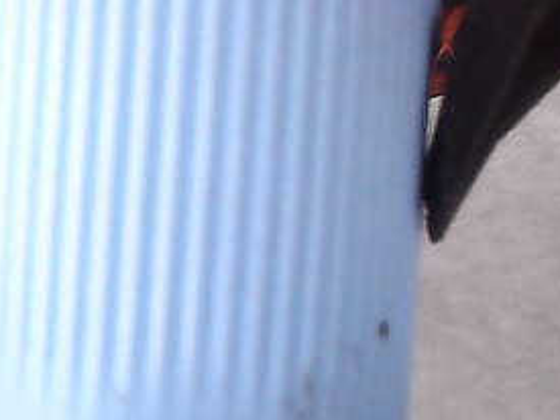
camera-to-point at (1, 62) distance = 11.6 cm
depth of the point at (446, 272) = 69.4 cm
measured depth of the point at (174, 353) = 10.1 cm
estimated 3D distance, the point at (446, 272) to the point at (554, 247) = 7.5 cm
the point at (74, 270) camera depth = 10.3 cm
nearer of the point at (554, 247) and the point at (385, 162) = the point at (385, 162)
distance from the point at (1, 62) to the point at (385, 162) = 5.1 cm
